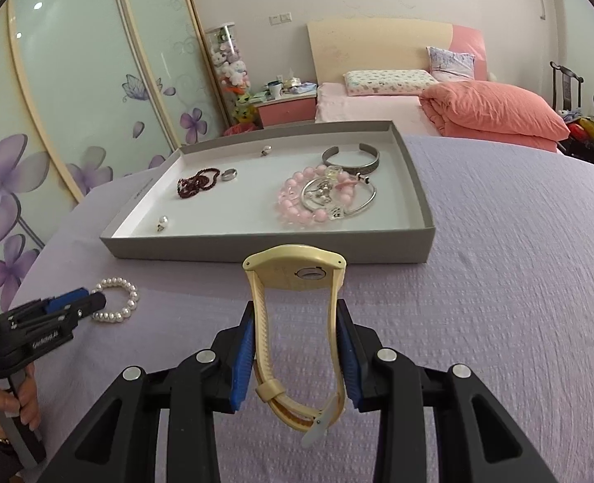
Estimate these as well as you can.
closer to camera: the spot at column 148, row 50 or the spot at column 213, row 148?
the spot at column 213, row 148

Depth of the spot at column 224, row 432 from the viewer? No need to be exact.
11 cm

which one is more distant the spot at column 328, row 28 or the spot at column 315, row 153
the spot at column 328, row 28

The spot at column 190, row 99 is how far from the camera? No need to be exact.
155 cm

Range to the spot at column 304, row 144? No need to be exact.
32 cm

